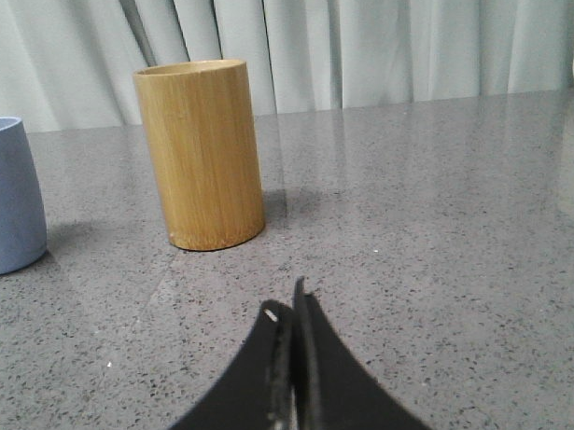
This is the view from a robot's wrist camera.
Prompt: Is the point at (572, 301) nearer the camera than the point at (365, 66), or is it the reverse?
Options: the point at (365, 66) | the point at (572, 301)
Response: the point at (572, 301)

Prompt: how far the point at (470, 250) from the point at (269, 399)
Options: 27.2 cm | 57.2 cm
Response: 27.2 cm

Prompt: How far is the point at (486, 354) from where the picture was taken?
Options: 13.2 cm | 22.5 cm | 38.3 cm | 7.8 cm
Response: 22.5 cm

